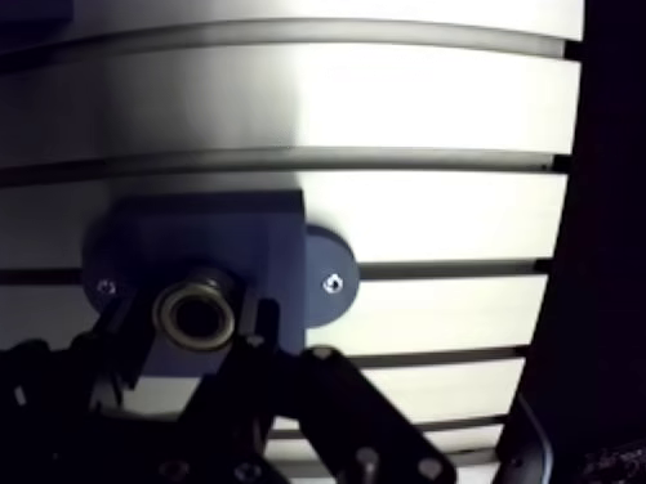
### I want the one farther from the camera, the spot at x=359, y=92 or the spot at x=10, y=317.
the spot at x=10, y=317

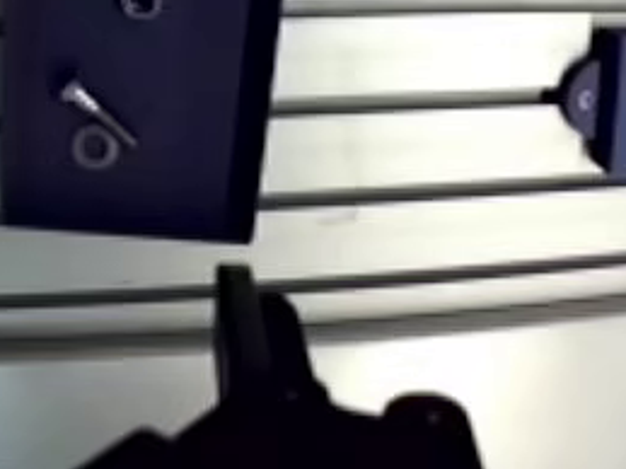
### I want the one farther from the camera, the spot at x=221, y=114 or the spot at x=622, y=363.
the spot at x=622, y=363

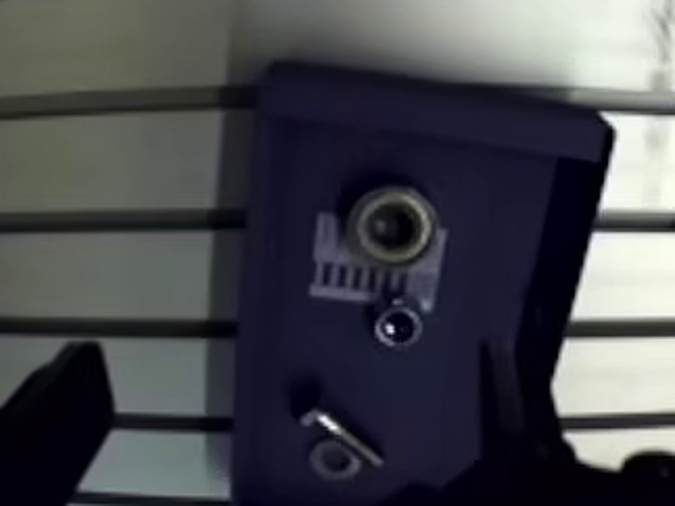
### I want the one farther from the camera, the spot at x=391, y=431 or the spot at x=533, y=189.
the spot at x=391, y=431

